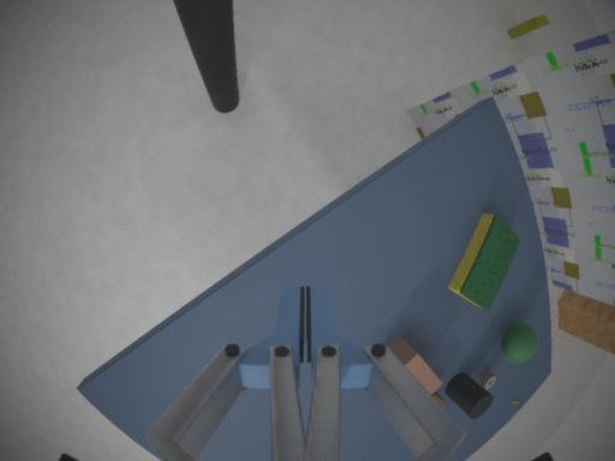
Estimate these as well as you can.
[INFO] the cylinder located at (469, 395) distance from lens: 299 millimeters.
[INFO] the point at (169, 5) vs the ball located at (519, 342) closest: The ball located at (519, 342).
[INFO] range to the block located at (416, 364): 266 millimeters.
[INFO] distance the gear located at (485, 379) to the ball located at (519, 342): 88 millimeters.
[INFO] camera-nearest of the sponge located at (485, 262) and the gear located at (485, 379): The sponge.
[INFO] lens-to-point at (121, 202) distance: 767 millimeters.
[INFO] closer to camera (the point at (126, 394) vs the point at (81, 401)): The point at (126, 394).
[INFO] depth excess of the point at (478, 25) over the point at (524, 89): 509 millimeters.
